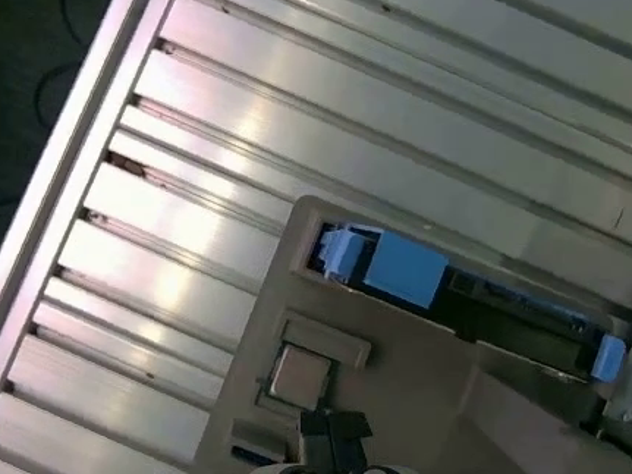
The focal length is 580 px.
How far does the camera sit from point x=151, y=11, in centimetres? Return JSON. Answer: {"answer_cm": 36.6}
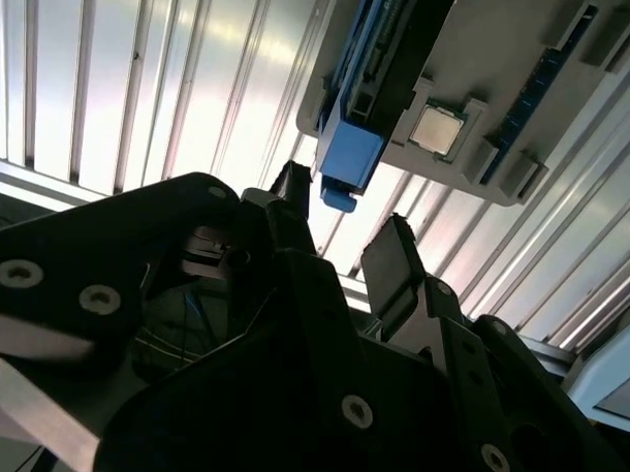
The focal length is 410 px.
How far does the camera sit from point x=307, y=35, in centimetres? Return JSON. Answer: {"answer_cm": 30.6}
